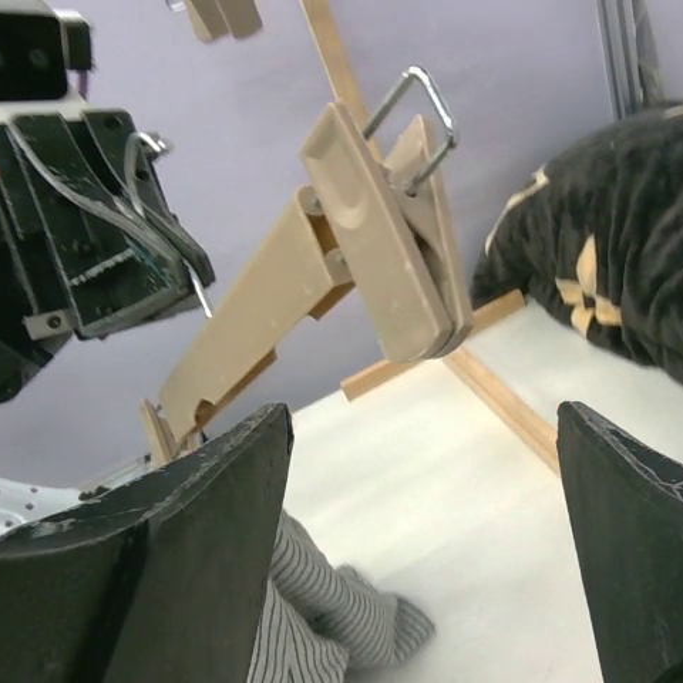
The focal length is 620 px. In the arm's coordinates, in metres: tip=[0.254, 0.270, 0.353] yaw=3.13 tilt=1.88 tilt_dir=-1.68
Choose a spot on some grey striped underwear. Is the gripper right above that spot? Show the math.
Grey striped underwear: at (336, 626)
Where the gripper would land: (421, 412)
Error right in the image ~ -0.141 m
Error up in the image ~ 0.130 m, after correcting for the viewing angle (in raw pixels, the point is below the landing spot)
Image right, in the arm's axes = (cos(yaw), sin(yaw)) = (cos(3.13), sin(3.13)) = (-1.000, 0.012)
Image up, in the arm's axes = (-sin(yaw), cos(yaw)) = (-0.012, -1.000)
Move = error right * image right + error up * image up = -0.141 * (-1.000, 0.012) + 0.130 * (-0.012, -1.000) = (0.139, -0.132) m
New position = tip + move = (0.254, 0.270) + (0.139, -0.132) = (0.393, 0.138) m
Length of the move = sqrt(0.139**2 + (-0.132)**2) = 0.192 m
Lined up (within 0.02 m)? 0.192 >= 0.02, so no
